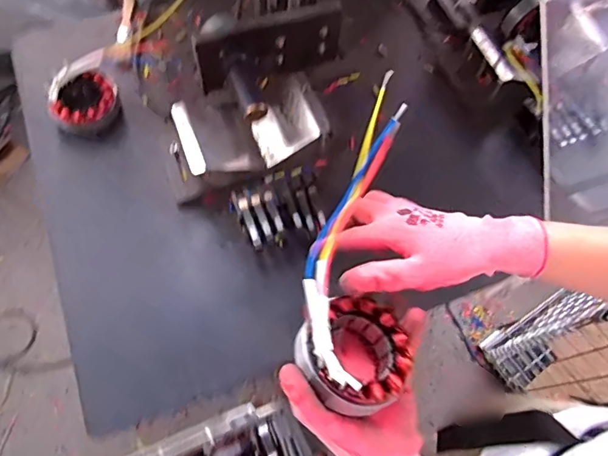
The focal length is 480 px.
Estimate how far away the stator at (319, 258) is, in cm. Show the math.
Edges: (373, 114), (377, 410)
Real size ≈ 24.1 cm
Size in pixels = sqrt((377 - 373)^2 + (410 - 114)^2) = 296 px
Depth = focal length * real size / size in pixels = 480 * 24.1 / 296 = 39.1 cm
